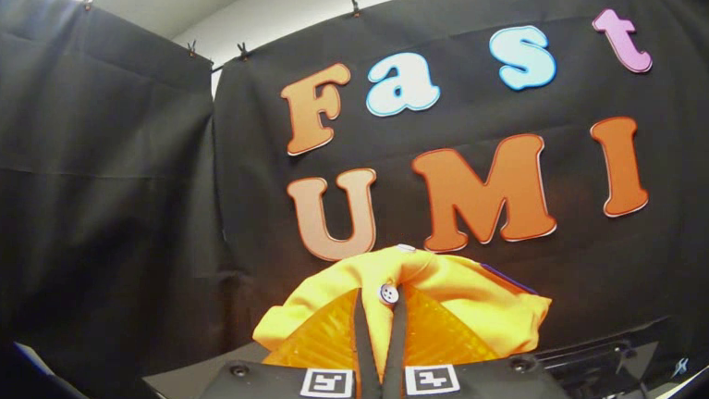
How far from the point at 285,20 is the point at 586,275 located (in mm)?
1805

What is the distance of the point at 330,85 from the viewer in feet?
3.090

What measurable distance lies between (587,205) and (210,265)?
118.4 cm

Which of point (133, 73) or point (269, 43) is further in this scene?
point (269, 43)

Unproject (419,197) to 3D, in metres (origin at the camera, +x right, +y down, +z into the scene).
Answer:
(0.178, -0.004, 0.814)

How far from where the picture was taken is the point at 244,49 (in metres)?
1.120

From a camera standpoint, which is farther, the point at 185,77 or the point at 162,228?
the point at 185,77

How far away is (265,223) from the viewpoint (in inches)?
39.16

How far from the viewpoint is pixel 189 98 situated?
0.964 meters

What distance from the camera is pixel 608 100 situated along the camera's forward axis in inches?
23.82

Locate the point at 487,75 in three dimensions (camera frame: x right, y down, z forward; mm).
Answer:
(401, -419, 759)

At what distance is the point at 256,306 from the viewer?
3.240 feet

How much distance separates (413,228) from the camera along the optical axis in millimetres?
818

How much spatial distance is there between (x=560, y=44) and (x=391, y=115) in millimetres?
647

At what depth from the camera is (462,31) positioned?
2.592 ft

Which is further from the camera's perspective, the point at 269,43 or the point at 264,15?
the point at 264,15

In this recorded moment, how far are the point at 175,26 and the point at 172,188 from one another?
1.854 m
